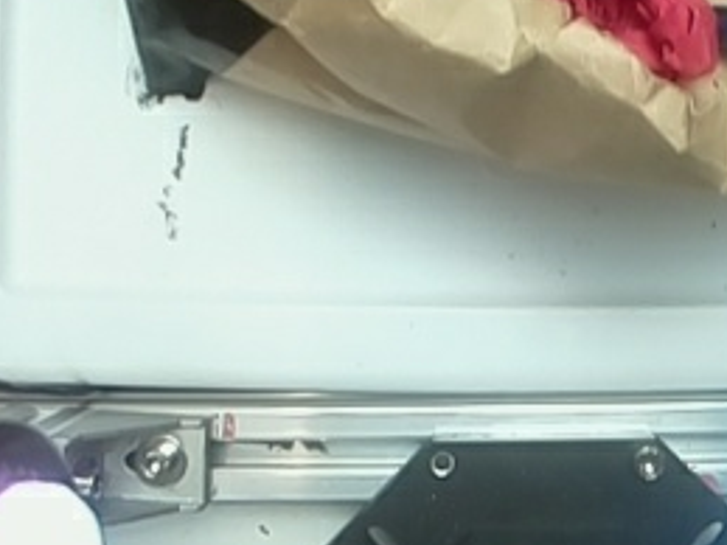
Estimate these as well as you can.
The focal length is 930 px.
<question>what is distance of the spot at (x=248, y=467) to the camera
No need to be exact. Tell me briefly.</question>
<answer>Around 319 mm.</answer>
<question>Depth reading at the spot at (x=487, y=287)? No need to be exact. Tell me briefly.</question>
<answer>Maybe 300 mm.</answer>
<question>What depth does the camera see the spot at (x=711, y=391) at? No need to be exact. Tell me briefly.</question>
<answer>Around 300 mm.</answer>
<question>What is the distance between the camera and the spot at (x=71, y=181)? No need to be exact. Tell me briefly.</question>
<answer>Its depth is about 310 mm.</answer>
<question>Under 200 mm from the camera, the spot at (x=422, y=186)?</question>
<answer>nope</answer>
<question>Camera distance of the spot at (x=307, y=285)? No need to be exact. Tell me briefly.</question>
<answer>304 mm, roughly.</answer>
